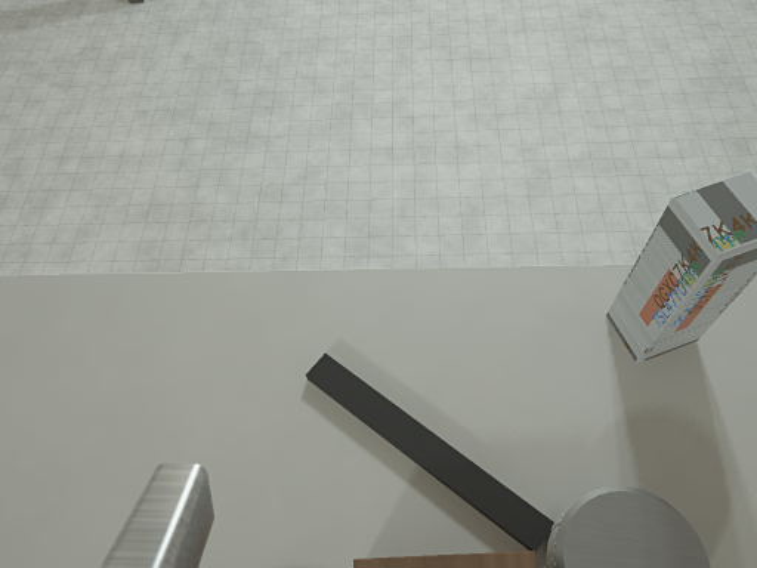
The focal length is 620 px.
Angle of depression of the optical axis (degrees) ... 59
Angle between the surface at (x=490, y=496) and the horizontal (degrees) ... 0
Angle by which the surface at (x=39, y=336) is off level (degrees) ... 0
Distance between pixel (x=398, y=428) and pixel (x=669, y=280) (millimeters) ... 194
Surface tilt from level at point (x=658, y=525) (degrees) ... 0
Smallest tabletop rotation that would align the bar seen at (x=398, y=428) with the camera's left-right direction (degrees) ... 39
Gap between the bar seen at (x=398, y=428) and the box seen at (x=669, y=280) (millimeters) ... 130
